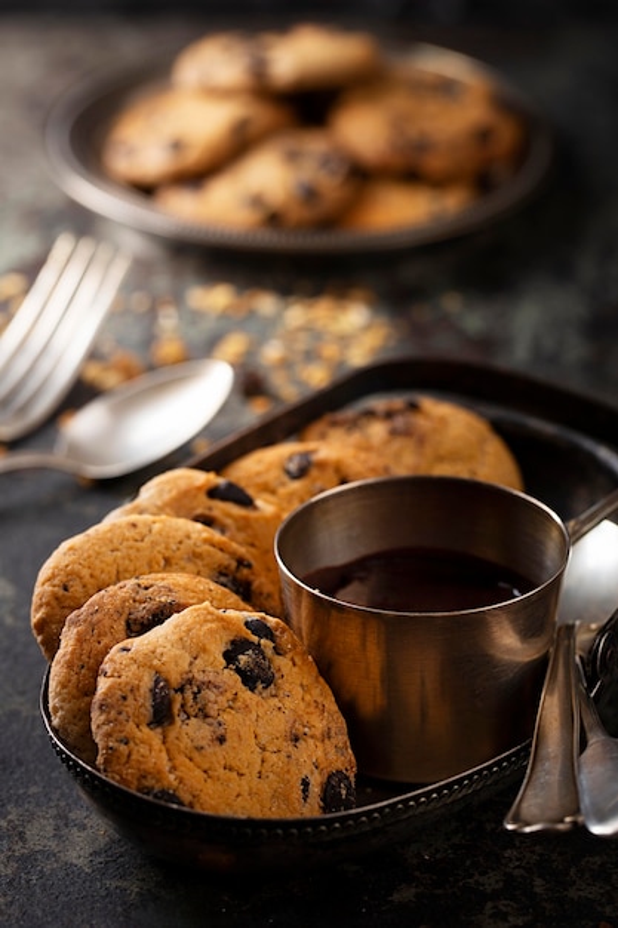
Relative to the camera, is the golden brown cookie seen at x=223, y=719 farther off than the blurred plate of cookies seen at x=300, y=143?
No.
Depth of the metal cup seen at x=427, y=654 from the viewer? [cm]
Roughly 47.0cm from the viewpoint.
Distance of pixel x=200, y=540 from the lens? [cm]
Roughly 51.1cm from the viewpoint.
How far is the stack of cookies seen at x=218, y=615 from the chocolate chip seen at x=160, y=703? [cm]
I get 2.8cm.
Please determine whether the metal serving dish seen at x=138, y=208 is closer to the camera than the stack of cookies seen at x=218, y=615.
No.
How far is the metal serving dish seen at x=138, y=208 to the metal cup seen at x=427, y=654? [cm]
39.3cm
